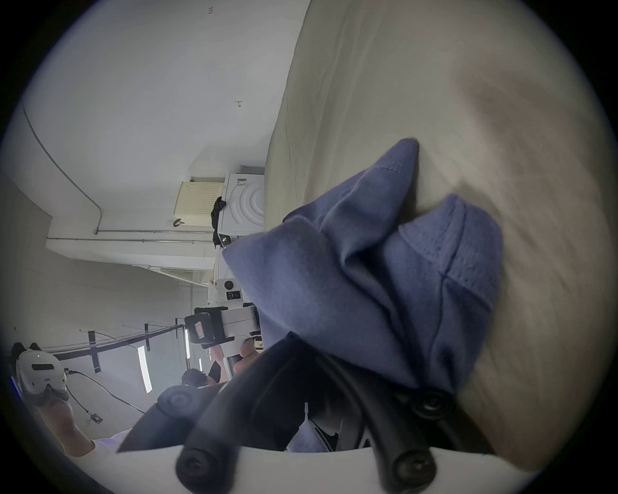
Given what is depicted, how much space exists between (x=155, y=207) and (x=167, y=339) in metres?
2.962

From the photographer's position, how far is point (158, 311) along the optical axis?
10.509 ft

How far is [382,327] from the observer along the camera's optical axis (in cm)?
6.6

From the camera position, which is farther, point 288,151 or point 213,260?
point 213,260

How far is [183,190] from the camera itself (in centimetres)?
138.5

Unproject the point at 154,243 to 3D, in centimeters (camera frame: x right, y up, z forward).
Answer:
(-194.4, 4.6, 176.5)

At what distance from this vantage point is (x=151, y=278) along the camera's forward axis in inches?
131.42

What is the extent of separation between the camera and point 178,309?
342.8 cm

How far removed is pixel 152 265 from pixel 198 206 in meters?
1.542

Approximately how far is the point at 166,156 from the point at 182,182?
1.322ft

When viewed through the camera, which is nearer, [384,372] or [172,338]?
[384,372]

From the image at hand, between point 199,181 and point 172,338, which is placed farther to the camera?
point 172,338

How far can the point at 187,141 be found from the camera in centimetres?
106.6

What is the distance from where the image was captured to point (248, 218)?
1275 mm

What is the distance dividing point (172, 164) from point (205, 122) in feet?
2.012

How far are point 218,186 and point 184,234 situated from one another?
0.897 meters

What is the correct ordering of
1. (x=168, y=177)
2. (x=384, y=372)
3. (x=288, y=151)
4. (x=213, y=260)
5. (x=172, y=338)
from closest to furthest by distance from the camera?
(x=384, y=372) < (x=288, y=151) < (x=168, y=177) < (x=213, y=260) < (x=172, y=338)

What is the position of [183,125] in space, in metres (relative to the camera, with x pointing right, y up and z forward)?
(-0.902, 0.870, 0.911)

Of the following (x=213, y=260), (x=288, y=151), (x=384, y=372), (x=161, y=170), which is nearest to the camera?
(x=384, y=372)

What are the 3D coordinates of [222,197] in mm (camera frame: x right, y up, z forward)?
(-666, 383, 1267)

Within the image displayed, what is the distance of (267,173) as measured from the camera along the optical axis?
1.093 metres

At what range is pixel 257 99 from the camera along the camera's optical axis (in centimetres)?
86.1

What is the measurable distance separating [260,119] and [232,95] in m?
0.268
